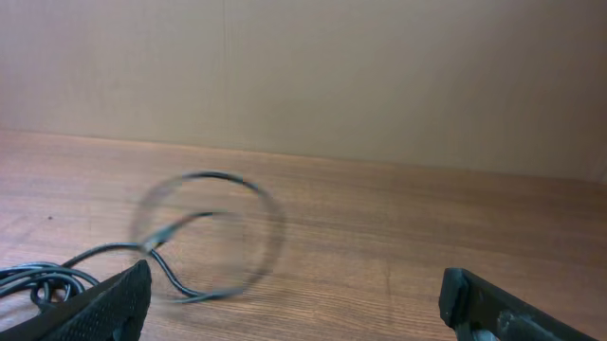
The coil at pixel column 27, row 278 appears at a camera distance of thirty centimetres.
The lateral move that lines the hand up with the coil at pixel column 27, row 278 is twenty-seven centimetres left.
